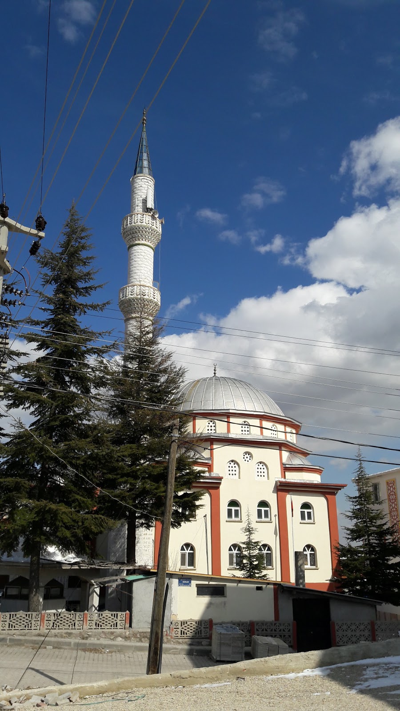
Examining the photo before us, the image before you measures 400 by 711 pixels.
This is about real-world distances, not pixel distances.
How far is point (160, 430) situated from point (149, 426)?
0.62 metres

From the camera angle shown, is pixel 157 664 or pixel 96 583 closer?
pixel 157 664

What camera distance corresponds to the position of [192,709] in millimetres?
7719

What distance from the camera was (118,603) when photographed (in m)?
23.1

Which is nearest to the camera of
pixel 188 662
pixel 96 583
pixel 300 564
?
pixel 188 662

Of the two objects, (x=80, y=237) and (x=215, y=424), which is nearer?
(x=80, y=237)

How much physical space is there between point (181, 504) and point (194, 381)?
585 inches

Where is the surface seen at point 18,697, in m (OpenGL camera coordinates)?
(-2.92, -5.47, -8.77)

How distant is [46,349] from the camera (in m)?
20.6

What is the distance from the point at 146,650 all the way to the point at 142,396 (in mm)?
10200

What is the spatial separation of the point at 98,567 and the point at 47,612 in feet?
9.28

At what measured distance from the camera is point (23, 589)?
75.3 ft

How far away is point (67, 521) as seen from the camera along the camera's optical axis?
57.9ft

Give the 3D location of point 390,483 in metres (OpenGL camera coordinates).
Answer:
(14.61, -9.80, -42.03)

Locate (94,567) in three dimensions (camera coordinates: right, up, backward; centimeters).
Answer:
(-402, -808, -2084)

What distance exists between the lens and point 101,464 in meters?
20.3

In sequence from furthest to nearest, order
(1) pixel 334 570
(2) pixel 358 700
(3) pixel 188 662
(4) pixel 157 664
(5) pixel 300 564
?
(1) pixel 334 570, (5) pixel 300 564, (3) pixel 188 662, (4) pixel 157 664, (2) pixel 358 700

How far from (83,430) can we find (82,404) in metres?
1.26

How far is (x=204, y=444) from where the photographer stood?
3019 centimetres

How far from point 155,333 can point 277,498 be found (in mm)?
11175

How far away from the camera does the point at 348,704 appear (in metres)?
7.65

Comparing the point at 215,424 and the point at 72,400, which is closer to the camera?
the point at 72,400

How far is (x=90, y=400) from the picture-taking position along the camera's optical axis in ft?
66.8
